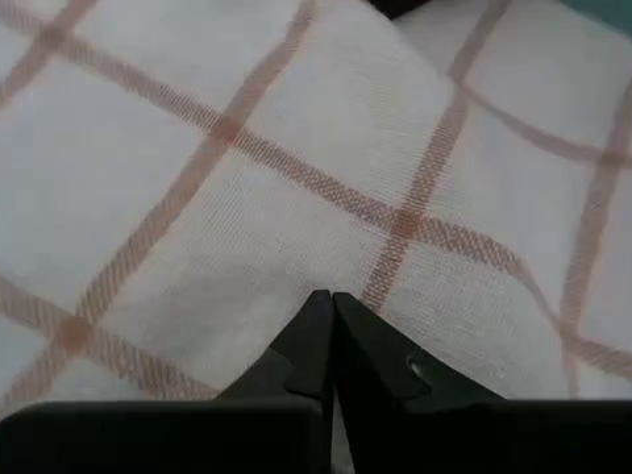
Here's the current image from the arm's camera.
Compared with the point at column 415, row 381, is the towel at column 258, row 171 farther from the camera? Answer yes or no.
yes
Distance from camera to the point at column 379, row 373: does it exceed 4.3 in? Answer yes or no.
no
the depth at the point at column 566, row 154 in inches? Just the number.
6.4
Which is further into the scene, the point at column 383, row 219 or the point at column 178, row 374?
point at column 383, row 219
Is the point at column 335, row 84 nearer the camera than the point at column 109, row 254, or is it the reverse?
point at column 109, row 254
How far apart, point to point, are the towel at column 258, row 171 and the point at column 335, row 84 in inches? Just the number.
1.6
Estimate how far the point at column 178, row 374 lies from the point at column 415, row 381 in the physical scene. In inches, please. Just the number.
2.6
